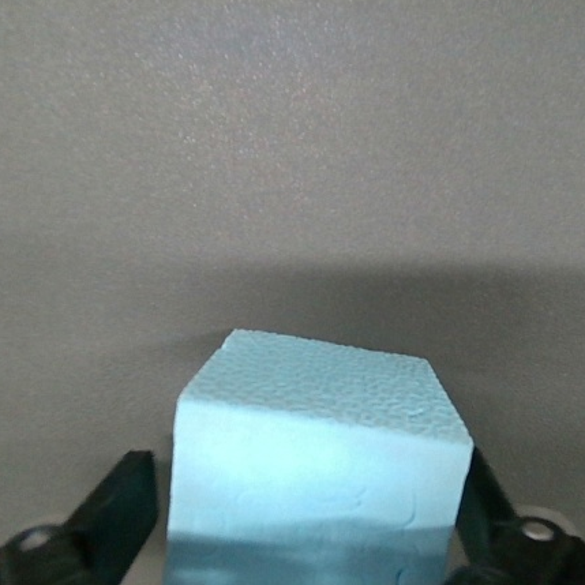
Query: to point at the small light sky-blue matte cube @ (321, 471) how must the gripper move in left right and up down
Use centimetres.
Result: right by 1, up by 3
